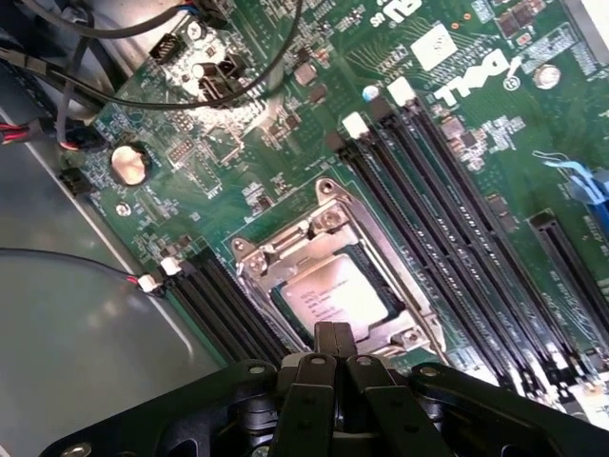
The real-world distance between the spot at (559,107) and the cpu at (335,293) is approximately 0.119 meters.
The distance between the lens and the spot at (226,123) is 0.175 meters.
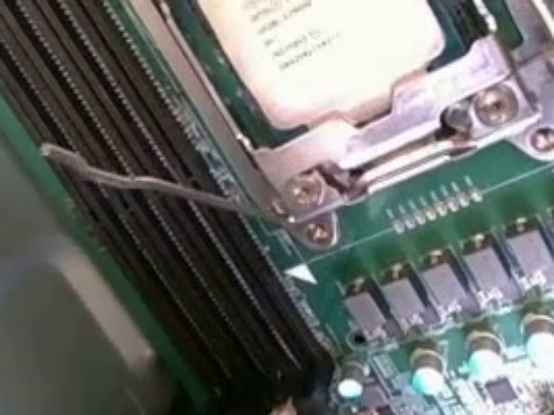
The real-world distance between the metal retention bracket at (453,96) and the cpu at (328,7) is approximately 0.032 meters.
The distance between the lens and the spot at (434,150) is 0.185 meters.
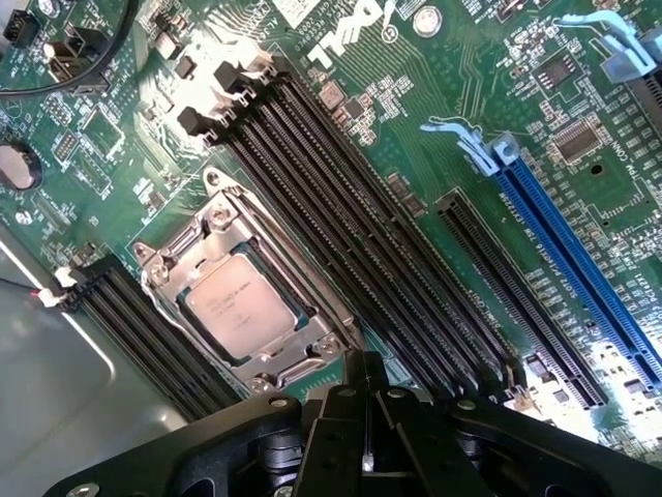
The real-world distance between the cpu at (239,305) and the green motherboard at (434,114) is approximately 0.107 meters.
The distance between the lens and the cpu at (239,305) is 0.173 meters.
